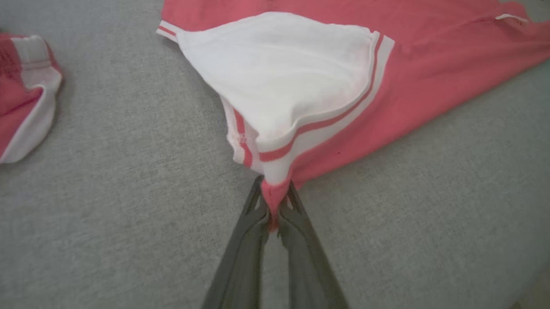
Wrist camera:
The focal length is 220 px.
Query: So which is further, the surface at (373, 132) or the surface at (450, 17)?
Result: the surface at (450, 17)
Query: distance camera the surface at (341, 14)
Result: roughly 7 inches
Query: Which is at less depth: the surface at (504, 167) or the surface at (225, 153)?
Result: the surface at (225, 153)
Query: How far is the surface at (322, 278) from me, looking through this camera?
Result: roughly 2 inches
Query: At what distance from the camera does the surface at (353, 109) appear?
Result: roughly 5 inches
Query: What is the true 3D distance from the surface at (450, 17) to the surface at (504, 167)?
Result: roughly 6 inches
